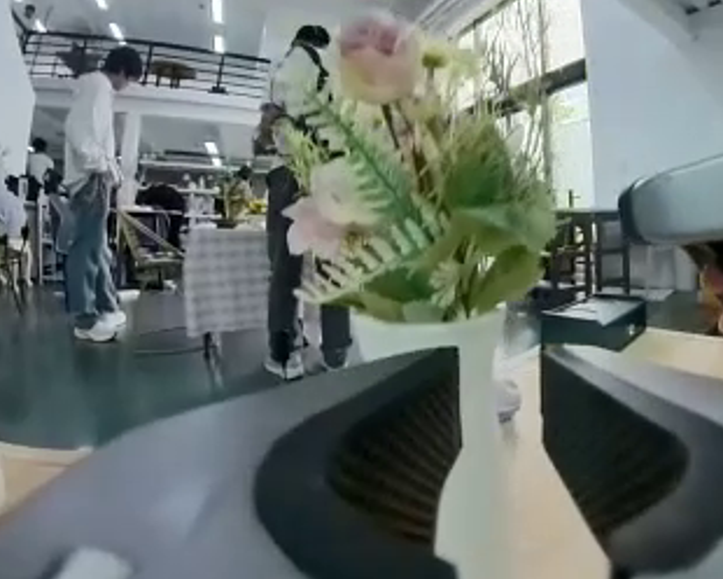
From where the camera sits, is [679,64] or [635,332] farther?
[679,64]

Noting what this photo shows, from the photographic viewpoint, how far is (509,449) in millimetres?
436

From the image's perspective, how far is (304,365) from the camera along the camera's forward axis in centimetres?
182.2

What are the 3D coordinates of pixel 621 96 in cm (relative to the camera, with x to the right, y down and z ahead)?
(251.0, -182.1, 245.3)

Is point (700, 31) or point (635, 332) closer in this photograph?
point (635, 332)

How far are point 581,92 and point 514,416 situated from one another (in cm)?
413.7

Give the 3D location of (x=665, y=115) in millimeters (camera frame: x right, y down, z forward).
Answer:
(2699, -1450, 2095)

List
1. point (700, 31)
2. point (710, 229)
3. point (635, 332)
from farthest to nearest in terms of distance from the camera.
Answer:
point (700, 31), point (635, 332), point (710, 229)

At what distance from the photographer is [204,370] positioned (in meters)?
1.88

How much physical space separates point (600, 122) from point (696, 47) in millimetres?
1271

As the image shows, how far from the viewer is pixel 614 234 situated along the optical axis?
223.1 centimetres

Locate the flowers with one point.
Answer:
(406,180)

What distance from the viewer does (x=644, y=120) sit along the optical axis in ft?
7.55

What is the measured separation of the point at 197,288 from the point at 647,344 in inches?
72.32

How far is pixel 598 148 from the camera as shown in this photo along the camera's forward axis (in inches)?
113.46

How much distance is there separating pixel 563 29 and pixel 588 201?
227.2cm

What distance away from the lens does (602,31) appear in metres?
2.40

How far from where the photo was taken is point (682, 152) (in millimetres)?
2060
